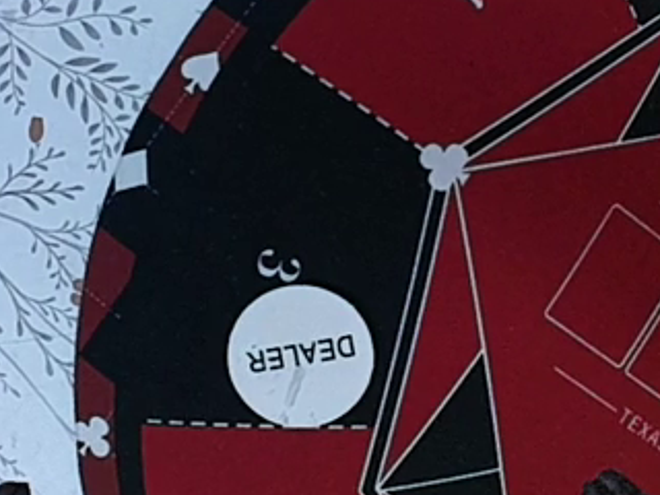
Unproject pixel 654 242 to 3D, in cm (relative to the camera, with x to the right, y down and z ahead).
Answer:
(11.3, 0.0, 22.7)

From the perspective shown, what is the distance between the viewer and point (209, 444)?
230 mm

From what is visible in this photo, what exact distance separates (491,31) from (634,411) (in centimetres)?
14.1

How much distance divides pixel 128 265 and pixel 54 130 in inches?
2.16

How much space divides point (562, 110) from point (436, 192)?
0.052 m

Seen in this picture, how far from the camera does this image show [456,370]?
228mm

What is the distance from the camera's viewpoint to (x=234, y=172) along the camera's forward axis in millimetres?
230

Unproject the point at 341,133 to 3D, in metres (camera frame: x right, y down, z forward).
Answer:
(0.004, -0.038, 0.229)

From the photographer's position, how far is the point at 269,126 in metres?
0.230

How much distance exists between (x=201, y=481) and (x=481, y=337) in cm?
10.6

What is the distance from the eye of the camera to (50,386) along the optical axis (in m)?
0.232

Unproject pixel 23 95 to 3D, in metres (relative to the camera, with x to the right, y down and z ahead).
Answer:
(-0.110, -0.053, 0.232)

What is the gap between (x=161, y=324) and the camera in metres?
0.230

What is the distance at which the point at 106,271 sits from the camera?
9.08 inches

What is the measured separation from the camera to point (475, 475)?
0.749ft

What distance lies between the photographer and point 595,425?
22.8 centimetres

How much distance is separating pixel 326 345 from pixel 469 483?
0.225ft

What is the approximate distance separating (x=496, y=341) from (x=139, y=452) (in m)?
0.126
